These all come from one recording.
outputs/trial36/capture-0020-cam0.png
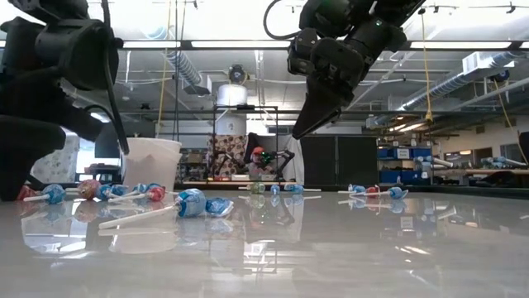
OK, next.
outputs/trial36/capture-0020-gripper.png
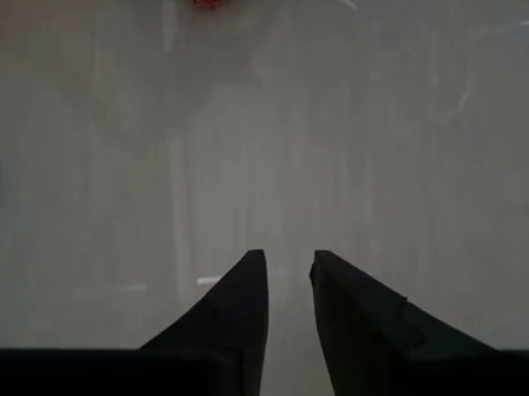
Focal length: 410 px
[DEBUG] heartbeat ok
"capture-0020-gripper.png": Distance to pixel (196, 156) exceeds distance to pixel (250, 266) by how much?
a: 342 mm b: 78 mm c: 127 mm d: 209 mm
c
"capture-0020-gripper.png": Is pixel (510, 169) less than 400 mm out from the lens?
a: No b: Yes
b
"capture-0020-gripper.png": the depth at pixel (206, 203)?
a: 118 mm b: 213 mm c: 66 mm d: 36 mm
b
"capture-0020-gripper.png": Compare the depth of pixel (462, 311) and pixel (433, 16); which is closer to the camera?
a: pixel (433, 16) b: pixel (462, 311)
b
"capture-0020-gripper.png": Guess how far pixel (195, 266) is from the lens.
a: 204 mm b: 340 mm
a
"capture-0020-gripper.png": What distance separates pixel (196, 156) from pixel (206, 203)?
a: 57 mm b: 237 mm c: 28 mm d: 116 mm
c
